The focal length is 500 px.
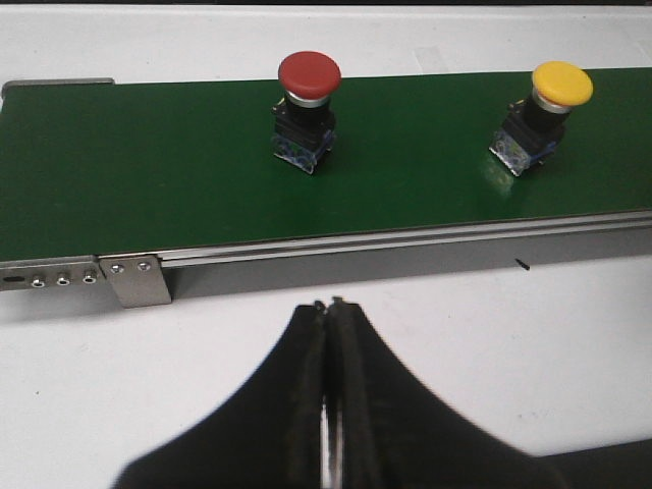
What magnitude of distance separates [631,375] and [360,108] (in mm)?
279

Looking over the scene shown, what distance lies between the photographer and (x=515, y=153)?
13.94 inches

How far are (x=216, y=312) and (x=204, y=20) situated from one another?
1.094 feet

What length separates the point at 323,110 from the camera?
1.027ft

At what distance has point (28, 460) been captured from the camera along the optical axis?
0.298m

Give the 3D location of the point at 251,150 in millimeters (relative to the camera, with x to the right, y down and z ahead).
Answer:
(-54, -51, 357)

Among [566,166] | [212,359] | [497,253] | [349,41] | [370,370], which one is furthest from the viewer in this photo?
[349,41]

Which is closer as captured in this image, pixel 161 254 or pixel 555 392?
pixel 161 254

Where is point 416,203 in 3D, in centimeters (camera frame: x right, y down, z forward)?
(6.2, -1.3, 34.4)

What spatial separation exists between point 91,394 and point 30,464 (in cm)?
4.8

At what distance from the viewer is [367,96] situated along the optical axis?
1.307ft

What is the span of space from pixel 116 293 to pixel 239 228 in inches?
3.76

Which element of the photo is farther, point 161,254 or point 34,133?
point 34,133

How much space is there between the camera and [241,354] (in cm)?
34.6

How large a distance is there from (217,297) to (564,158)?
0.918 feet

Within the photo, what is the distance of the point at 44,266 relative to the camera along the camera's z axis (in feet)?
0.956

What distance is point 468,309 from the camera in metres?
0.380

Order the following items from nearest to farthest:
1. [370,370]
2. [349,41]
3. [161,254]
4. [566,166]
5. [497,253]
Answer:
1. [370,370]
2. [161,254]
3. [566,166]
4. [497,253]
5. [349,41]

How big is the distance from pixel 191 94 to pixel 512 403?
1.055ft

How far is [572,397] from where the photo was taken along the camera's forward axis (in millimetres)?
350

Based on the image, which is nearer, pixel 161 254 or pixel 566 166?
pixel 161 254

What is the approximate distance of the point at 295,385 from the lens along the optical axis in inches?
3.16

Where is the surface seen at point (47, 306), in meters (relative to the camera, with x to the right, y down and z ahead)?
(-0.194, 0.058, 0.350)
